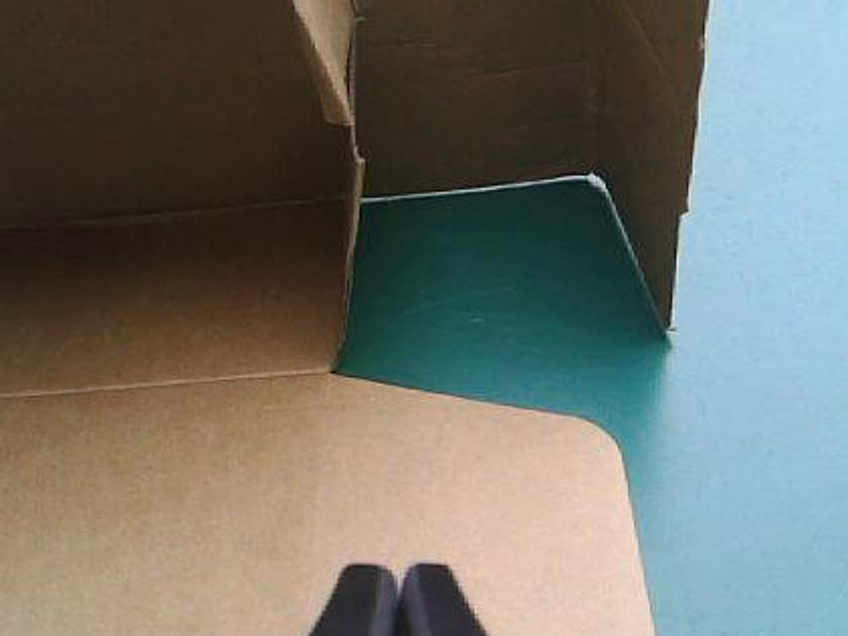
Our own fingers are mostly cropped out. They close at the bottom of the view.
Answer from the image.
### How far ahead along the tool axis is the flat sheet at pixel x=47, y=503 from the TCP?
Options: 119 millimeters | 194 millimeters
194 millimeters

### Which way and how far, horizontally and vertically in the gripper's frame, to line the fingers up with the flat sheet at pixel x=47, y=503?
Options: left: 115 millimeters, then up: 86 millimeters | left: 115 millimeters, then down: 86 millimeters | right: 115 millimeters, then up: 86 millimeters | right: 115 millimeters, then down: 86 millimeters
left: 115 millimeters, then down: 86 millimeters

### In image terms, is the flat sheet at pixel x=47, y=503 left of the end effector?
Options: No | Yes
Yes

